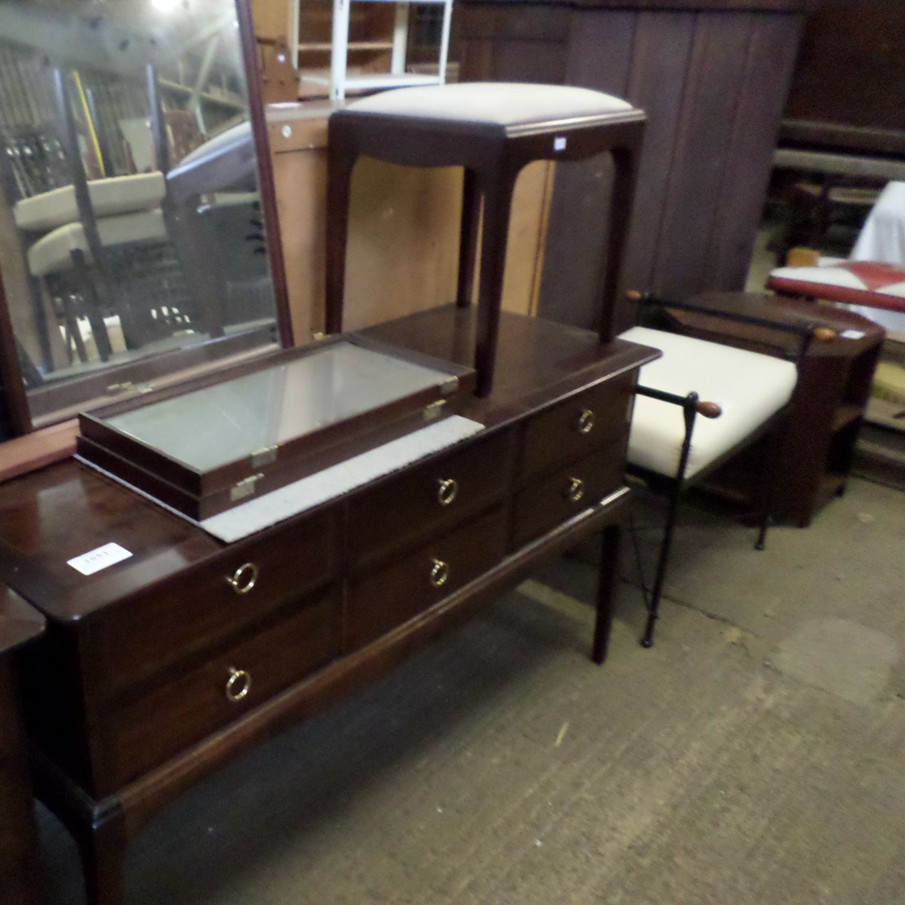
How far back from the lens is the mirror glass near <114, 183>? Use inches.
About 71.4 inches.
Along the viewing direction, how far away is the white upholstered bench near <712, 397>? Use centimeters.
About 258.7 centimeters.
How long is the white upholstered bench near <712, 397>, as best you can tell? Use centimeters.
About 73.1 centimeters.
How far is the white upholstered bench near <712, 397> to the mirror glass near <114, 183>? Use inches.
About 56.2 inches.
